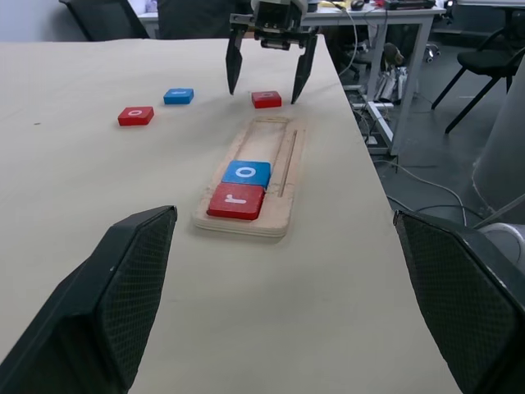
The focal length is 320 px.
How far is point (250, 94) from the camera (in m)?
0.38
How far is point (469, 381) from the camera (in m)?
0.07
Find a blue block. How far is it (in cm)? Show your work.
Location: (243, 172)
Edges: (227, 170), (270, 176)
Size in the image = sqrt((270 - 227)^2 + (176 - 170)^2) = 43 px
Actual size ≈ 3.1 cm
Depth = focal length * actual size / size in the image = 320 * 3.1 / 43 = 23.1 cm
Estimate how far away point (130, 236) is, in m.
0.07
